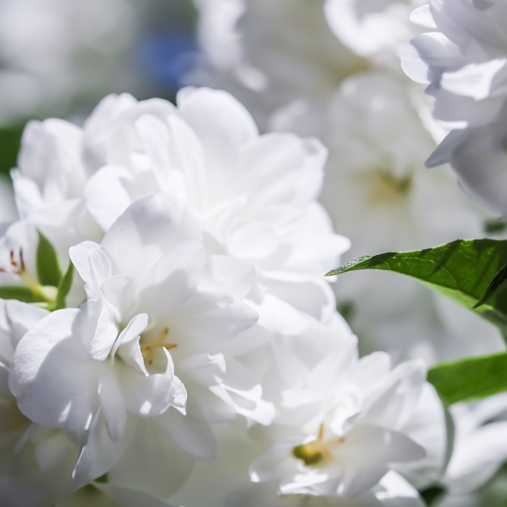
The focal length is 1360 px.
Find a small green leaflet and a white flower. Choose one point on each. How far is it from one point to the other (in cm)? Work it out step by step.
Small green leaflet: pixel (47, 262), depth ≈ 19.2 cm
White flower: pixel (141, 347), depth ≈ 17.8 cm
Offset across the image ≈ 1.8 cm
Depth offset = 19.2 - 17.8 = 1.4 cm
Total distance = √(offset across the image² + depth offset²) = √(1.8² + 1.4²) = 2.3 cm
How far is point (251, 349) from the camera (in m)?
0.183
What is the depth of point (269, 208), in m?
0.193
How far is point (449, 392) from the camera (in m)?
0.206
